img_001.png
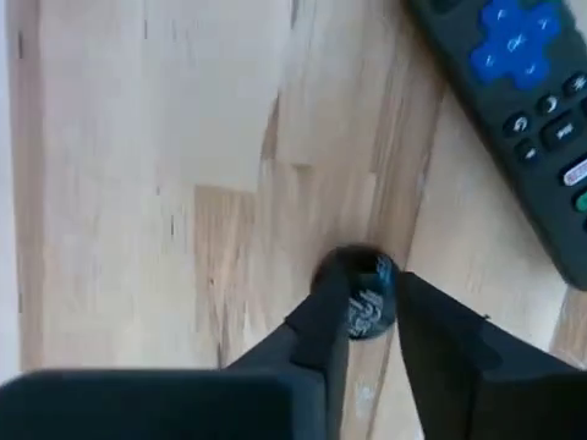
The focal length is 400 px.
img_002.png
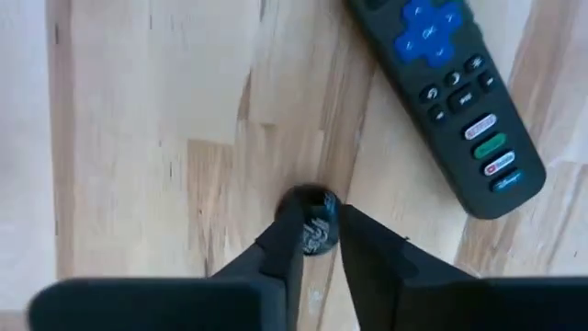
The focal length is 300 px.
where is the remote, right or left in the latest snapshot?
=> right
